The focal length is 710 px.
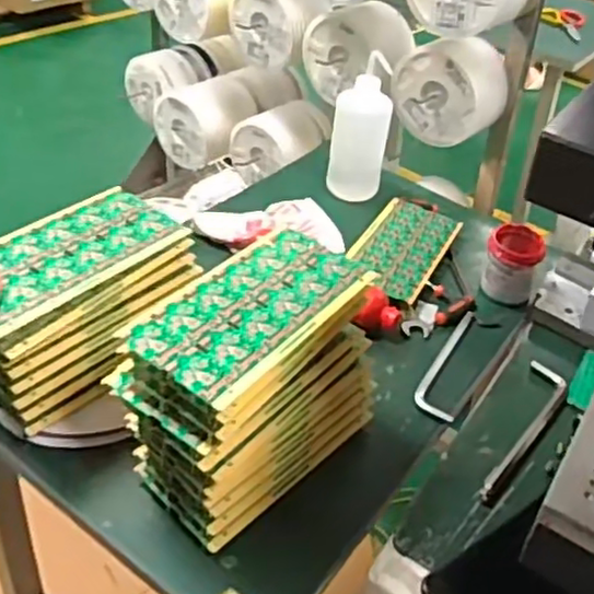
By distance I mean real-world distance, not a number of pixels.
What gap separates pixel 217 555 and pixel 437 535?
173 millimetres

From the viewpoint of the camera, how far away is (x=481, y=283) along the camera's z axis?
808mm

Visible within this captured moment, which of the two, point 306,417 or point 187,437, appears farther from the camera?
point 306,417

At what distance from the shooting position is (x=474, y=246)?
34.63 inches

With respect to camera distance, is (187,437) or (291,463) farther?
(291,463)

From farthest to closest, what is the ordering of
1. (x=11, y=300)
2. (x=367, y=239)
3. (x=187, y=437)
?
(x=367, y=239), (x=11, y=300), (x=187, y=437)

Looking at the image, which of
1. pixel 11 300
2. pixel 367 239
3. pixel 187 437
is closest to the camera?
pixel 187 437

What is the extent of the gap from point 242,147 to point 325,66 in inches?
14.68

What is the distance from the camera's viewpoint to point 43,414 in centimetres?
61.0

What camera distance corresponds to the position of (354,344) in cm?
62.2

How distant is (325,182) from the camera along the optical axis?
962 millimetres

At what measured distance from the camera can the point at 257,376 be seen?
49.2 centimetres

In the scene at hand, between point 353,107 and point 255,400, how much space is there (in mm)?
496

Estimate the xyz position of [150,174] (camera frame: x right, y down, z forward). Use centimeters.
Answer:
(-40.9, -36.0, 206.5)

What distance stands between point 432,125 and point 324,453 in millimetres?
724

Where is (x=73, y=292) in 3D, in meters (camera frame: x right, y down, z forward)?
(-0.167, -0.008, 0.579)

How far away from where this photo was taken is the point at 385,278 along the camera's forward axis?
79.7 centimetres

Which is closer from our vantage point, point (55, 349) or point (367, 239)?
point (55, 349)

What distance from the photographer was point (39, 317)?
0.563 m

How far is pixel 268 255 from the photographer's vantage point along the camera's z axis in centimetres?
58.2

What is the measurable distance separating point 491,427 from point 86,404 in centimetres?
35.9

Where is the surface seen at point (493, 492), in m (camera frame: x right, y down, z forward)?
(0.173, 0.166, 0.626)

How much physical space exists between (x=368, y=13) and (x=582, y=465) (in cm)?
102.8
